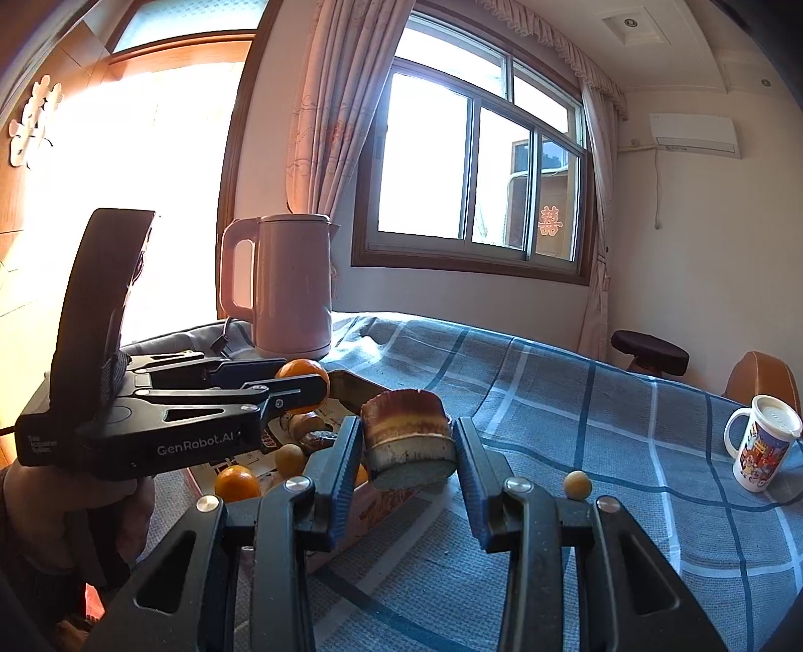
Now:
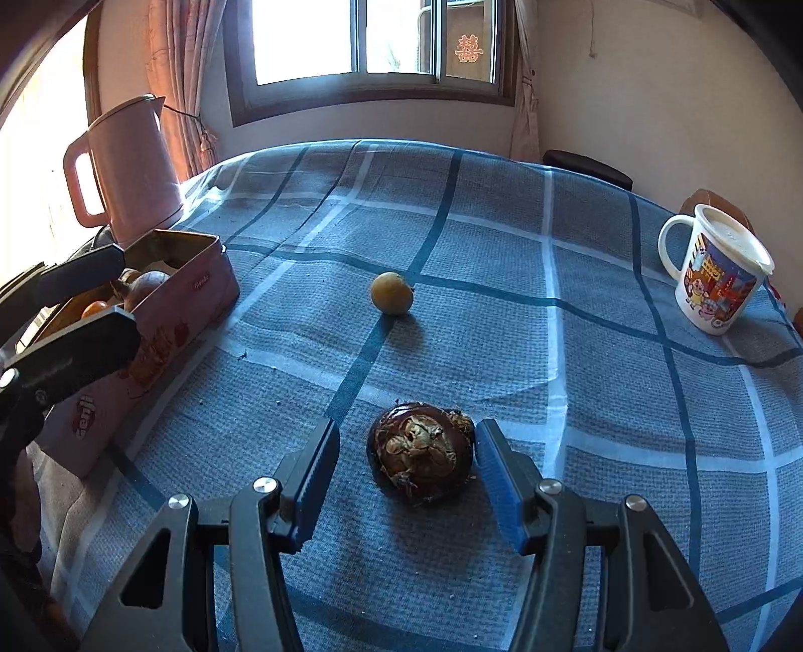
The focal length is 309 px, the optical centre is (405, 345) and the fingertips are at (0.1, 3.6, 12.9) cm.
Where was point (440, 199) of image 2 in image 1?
[580, 406]
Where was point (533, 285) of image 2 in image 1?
[650, 478]
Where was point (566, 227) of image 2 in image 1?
[663, 430]
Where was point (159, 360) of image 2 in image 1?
[389, 510]
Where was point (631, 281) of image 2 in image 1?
[705, 466]
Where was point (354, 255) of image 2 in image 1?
[535, 449]
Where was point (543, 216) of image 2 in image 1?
[650, 422]
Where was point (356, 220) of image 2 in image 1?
[524, 417]
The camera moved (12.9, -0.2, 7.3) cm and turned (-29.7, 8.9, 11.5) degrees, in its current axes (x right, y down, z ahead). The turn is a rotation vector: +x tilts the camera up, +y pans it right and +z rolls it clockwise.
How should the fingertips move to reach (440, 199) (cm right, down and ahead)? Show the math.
Match in image 1: (580, 406)
Lens distortion: too large to triangulate
Estimated depth ~ 29.1 cm
Right of the camera ~ 3.6 cm
Down from the camera ~ -15.0 cm
From the fingertips = (right, down, depth) - fingertips = (3.6, -15.0, 29.1) - (0.1, 3.6, 12.9) = (3.5, -18.6, 16.2) cm
Is that point where the fingertips would close? no
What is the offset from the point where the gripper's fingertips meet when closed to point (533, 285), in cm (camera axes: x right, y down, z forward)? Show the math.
Match in image 1: (650, 478)
Lens distortion: too large to triangulate
Estimated depth ~ 21.4 cm
Right of the camera ~ 9.6 cm
Down from the camera ~ -4.5 cm
From the fingertips = (right, down, depth) - fingertips = (9.6, -4.5, 21.4) - (0.1, 3.6, 12.9) = (9.5, -8.1, 8.5) cm
Is that point where the fingertips would close? no
